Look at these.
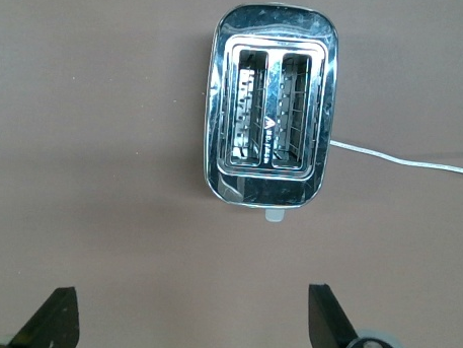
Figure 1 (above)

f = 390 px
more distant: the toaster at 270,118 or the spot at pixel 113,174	The spot at pixel 113,174
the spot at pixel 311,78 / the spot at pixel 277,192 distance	145 mm
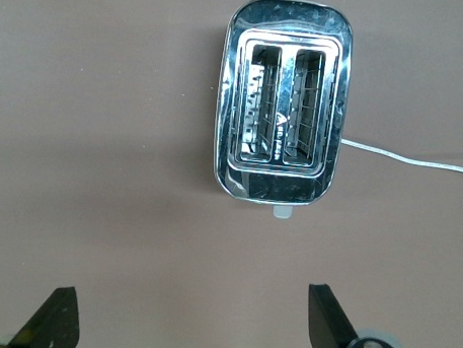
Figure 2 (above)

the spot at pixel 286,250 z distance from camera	702 mm
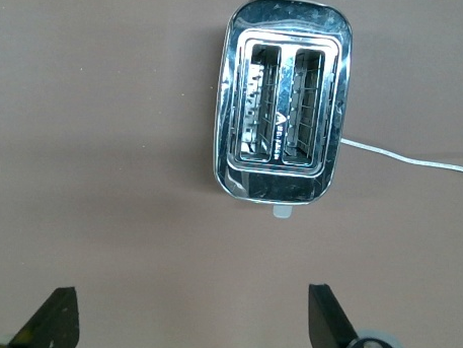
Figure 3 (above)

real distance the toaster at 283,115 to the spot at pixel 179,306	423 mm
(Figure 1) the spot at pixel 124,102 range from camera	645 mm
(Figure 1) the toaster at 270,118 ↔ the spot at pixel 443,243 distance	437 mm
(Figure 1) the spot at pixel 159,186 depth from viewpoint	674 mm
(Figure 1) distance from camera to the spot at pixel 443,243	704 mm
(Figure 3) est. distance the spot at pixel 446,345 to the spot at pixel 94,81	782 mm
